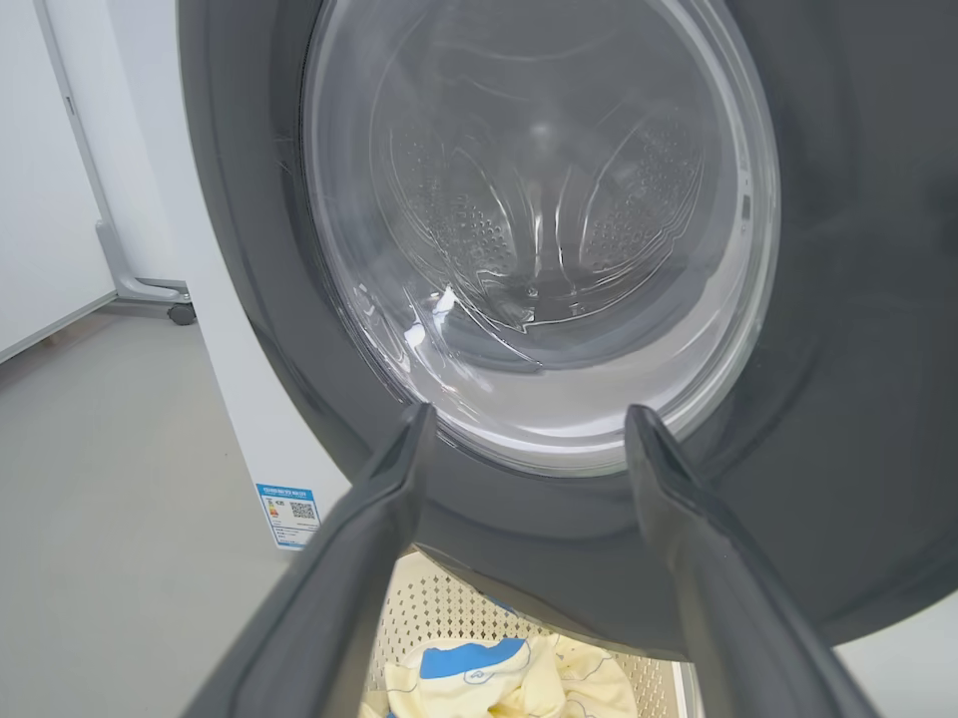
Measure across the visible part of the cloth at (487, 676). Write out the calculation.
Physical size ~ 21.0 cm
Edges: (384, 676), (625, 676)
Apparent size = 625 - 384 = 241 px
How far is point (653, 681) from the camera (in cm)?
41.3
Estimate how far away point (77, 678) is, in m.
0.474
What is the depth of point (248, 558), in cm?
60.6
